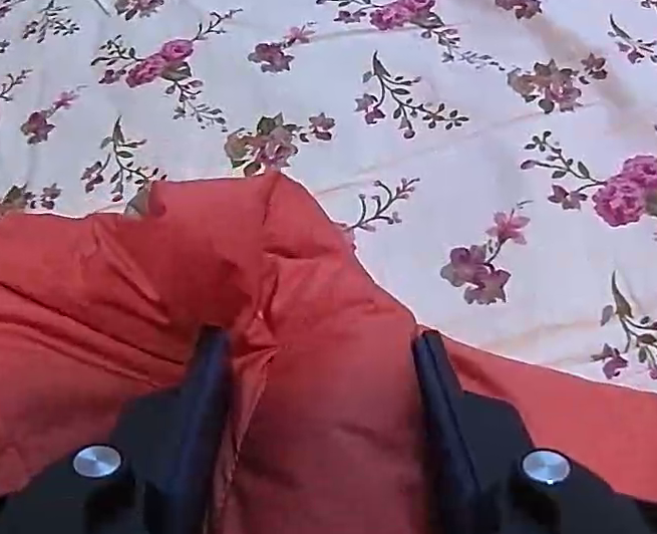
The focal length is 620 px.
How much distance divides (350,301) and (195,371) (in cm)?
3.9

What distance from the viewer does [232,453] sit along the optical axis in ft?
0.373

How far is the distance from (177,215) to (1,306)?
0.160 ft

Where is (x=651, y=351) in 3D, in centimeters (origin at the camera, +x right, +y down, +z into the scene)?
(8.3, 2.3, 14.2)

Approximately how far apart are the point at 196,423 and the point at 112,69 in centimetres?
19.5

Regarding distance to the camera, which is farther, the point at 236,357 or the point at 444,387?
the point at 236,357

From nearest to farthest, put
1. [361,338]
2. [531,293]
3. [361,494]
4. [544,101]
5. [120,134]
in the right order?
[361,494], [361,338], [531,293], [544,101], [120,134]

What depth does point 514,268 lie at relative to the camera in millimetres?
162

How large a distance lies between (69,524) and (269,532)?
0.042 meters

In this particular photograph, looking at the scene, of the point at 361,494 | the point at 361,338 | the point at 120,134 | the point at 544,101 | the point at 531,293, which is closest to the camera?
the point at 361,494

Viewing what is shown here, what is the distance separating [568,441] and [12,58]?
28.0cm

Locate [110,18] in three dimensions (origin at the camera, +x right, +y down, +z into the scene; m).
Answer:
(-0.102, -0.114, 0.259)

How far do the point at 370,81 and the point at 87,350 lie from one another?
13.6 cm

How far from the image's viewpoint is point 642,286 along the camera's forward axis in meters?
0.153

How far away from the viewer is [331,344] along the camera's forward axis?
124 millimetres

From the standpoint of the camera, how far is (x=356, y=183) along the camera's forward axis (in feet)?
0.616

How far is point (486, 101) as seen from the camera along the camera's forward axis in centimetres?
19.9

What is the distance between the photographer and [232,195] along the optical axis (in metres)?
0.141

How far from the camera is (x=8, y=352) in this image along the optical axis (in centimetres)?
12.7

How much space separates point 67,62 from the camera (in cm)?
24.9

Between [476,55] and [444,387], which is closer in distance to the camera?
[444,387]

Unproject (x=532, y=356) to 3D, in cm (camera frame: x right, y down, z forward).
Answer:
(5.1, 2.3, 14.7)

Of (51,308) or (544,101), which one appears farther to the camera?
(544,101)
